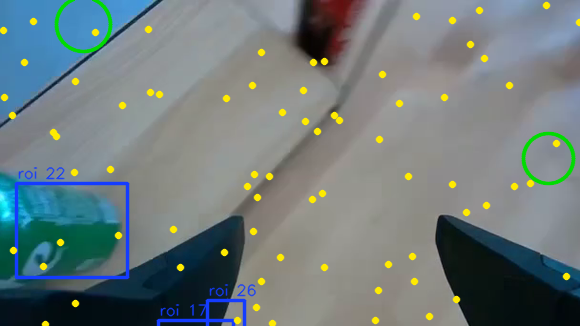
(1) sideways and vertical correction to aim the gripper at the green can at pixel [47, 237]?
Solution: 15.6 centimeters to the left, 3.7 centimeters down
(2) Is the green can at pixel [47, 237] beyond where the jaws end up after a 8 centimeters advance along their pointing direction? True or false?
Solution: false
